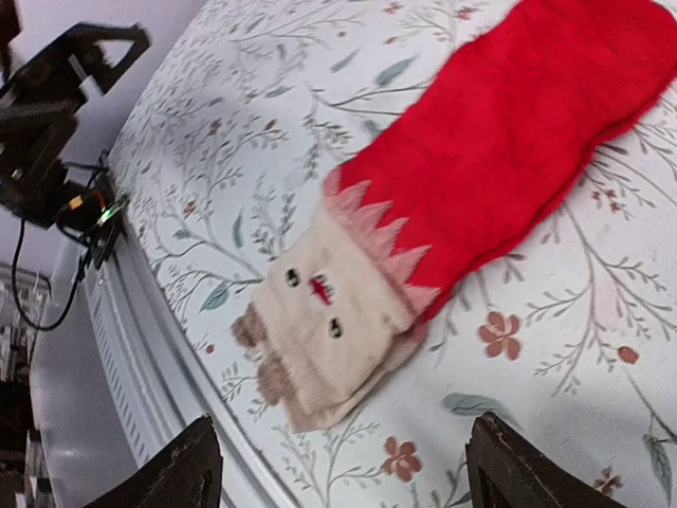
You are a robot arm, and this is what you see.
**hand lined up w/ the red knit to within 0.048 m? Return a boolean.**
false

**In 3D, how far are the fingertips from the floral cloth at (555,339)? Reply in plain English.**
Estimated at 0.08 m.

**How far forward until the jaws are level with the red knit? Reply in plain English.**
0.07 m along the approach axis.

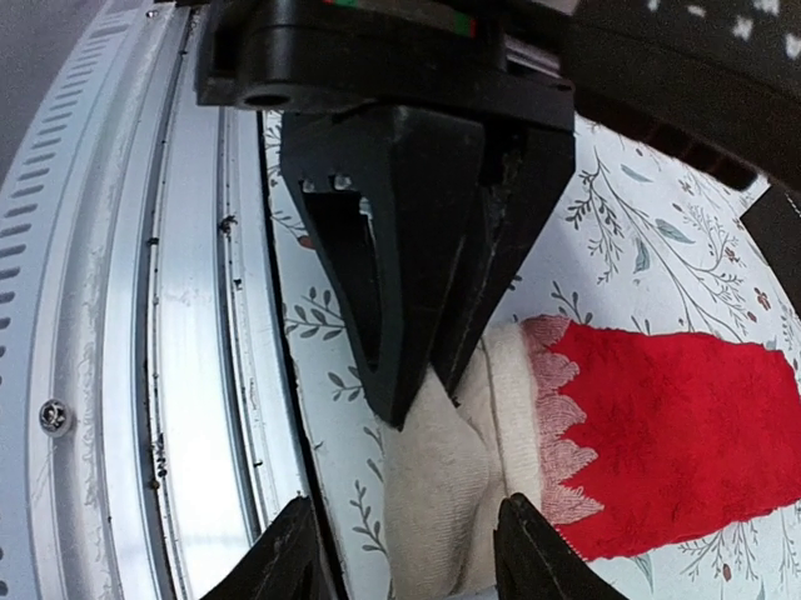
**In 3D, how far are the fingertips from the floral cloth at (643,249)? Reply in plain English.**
Estimated at 0.18 m.

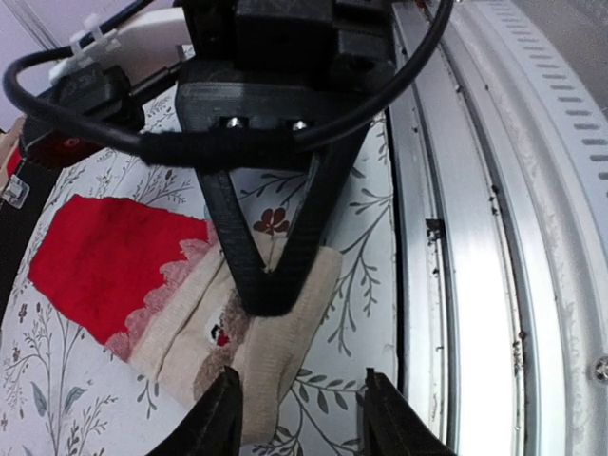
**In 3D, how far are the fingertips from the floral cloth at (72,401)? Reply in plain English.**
Estimated at 0.15 m.

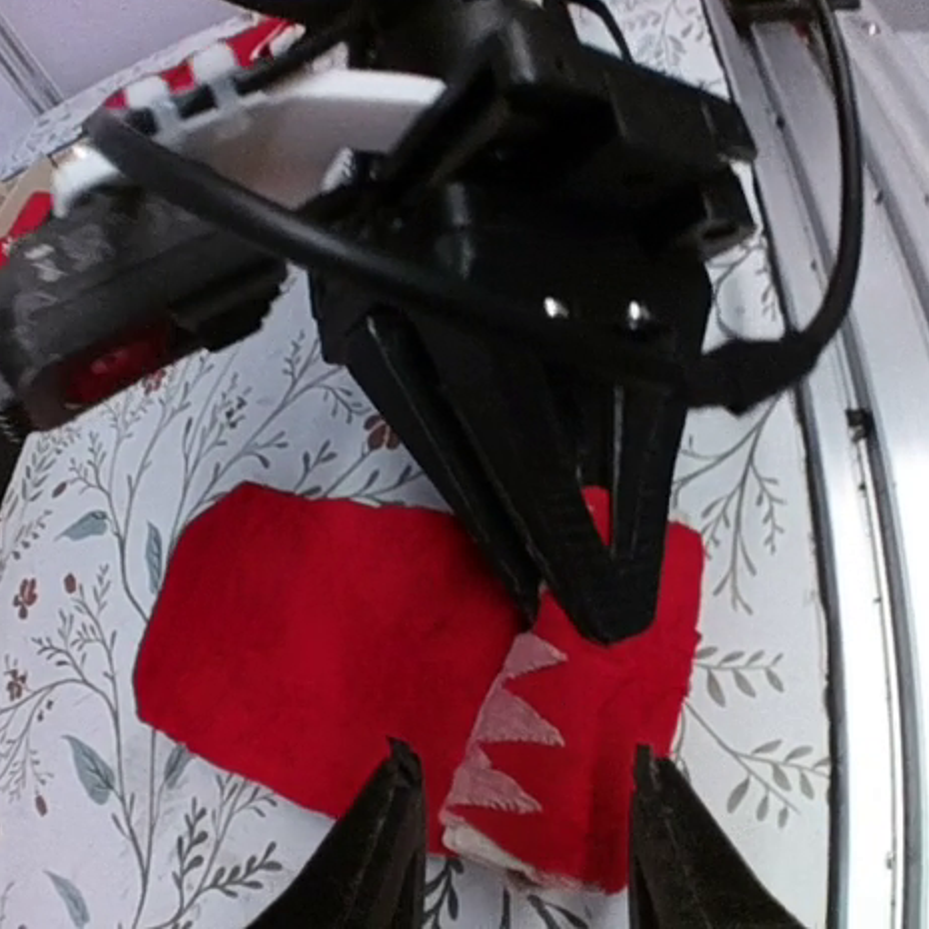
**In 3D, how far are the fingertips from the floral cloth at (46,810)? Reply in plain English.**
Estimated at 0.19 m.

